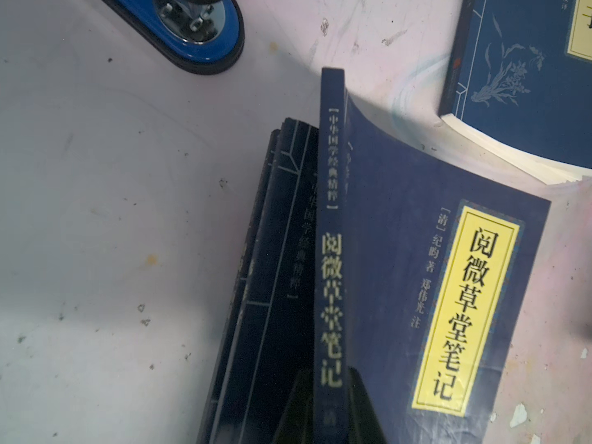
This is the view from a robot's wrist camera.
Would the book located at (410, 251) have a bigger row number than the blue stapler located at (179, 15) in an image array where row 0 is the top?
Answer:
yes
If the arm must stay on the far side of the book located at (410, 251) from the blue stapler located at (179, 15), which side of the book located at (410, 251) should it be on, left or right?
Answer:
right
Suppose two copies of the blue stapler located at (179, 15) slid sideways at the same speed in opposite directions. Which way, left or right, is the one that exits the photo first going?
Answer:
left
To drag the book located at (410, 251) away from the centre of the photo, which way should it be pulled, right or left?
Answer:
right
